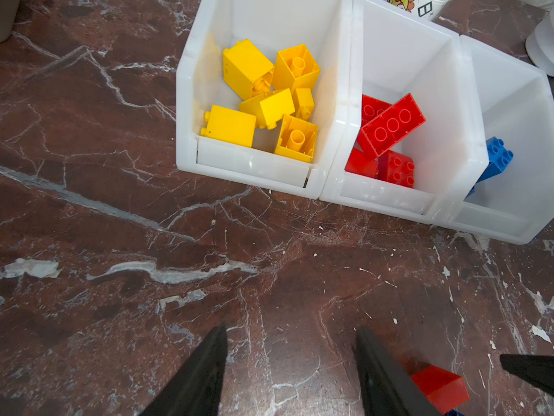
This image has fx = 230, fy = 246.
How close are the fingertips to the blue lego at (500, 156), distance-wise? Measure in centimetres. Just the number. 31
gripper to the yellow lego at (247, 65): go left or go right? left
Current distance from fingertips to the yellow brick at (297, 136)? Measure in centimetres. Just the number. 15
How far forward of the tool tip is the yellow lego at (247, 65), along the tool axis? Measure in centimetres. Just the number. 19
How far vertically does the yellow lego at (247, 65) sit from the gripper's forward line, in the gripper's own frame? Measure in centimetres. Just the number. Use signs: + is down. -10
